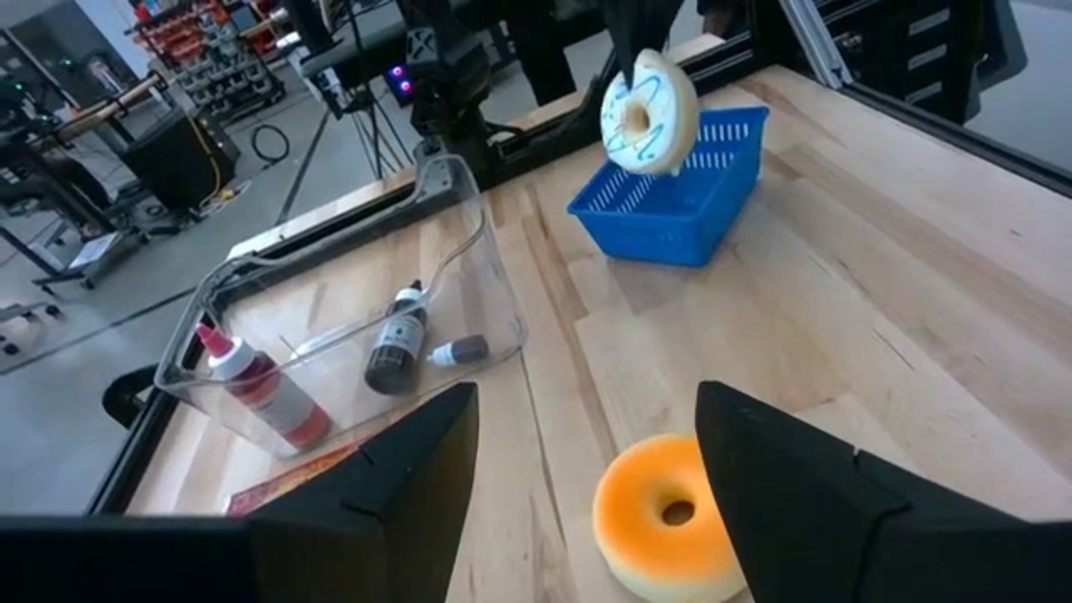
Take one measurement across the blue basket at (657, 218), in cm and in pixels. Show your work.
Real size ≈ 15.1 cm
Opposite edges: (599, 243), (759, 159)
Size in pixels = √((759 − 599)² + (243 − 159)²) = 181 px
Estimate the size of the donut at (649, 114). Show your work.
Real size ≈ 7.3 cm
Opposite edges: (618, 165), (680, 71)
Size in pixels = √((680 − 618)² + (165 − 71)²) = 113 px
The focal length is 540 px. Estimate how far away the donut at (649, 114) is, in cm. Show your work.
Depth = focal length × real size / size in pixels = 540 × 7.3 / 113 = 34.9 cm
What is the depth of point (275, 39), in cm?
528.6
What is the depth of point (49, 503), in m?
2.016
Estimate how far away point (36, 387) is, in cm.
282.7
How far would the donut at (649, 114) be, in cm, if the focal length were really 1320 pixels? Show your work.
Depth = focal length × real size / size in pixels = 1320 × 7.3 / 113 = 85.3 cm
